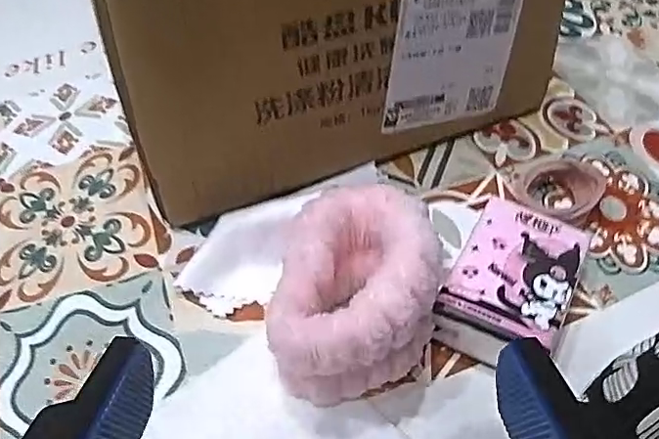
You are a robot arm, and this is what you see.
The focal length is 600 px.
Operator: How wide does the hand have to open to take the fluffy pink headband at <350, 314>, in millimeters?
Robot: I'd estimate 56 millimeters.
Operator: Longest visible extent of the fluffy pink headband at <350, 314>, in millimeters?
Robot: About 89 millimeters, I think.
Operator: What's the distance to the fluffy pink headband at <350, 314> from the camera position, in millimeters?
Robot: Estimated at 198 millimeters.
